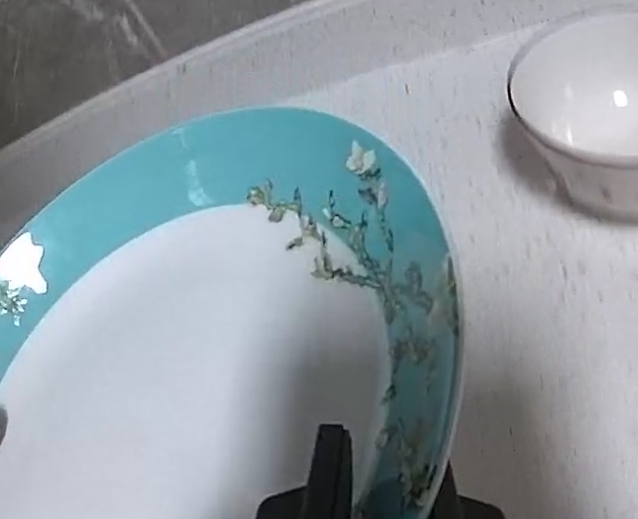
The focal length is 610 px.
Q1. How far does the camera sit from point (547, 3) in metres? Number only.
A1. 0.373

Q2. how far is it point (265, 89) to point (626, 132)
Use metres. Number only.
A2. 0.258

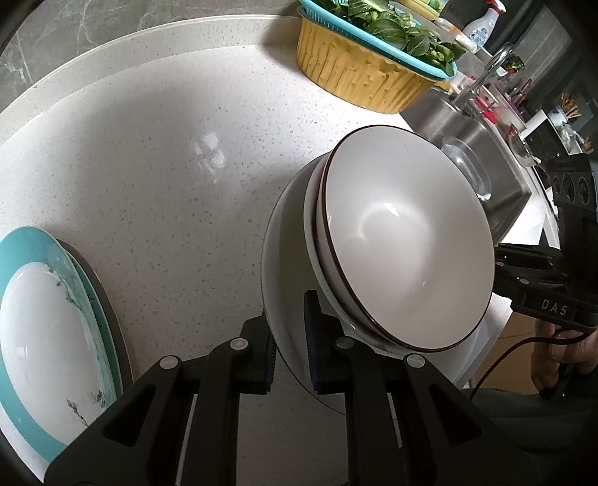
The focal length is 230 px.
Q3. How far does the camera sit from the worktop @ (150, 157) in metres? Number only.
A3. 0.181

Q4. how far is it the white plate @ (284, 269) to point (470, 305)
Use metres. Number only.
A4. 0.124

